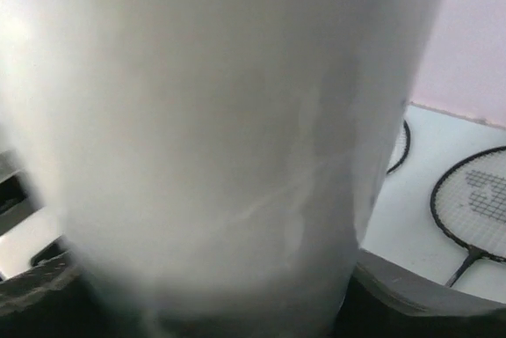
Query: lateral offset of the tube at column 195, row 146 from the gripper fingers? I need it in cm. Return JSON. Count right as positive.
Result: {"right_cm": -0.3}
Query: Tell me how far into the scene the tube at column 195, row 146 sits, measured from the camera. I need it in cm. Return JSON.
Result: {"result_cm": 5.7}
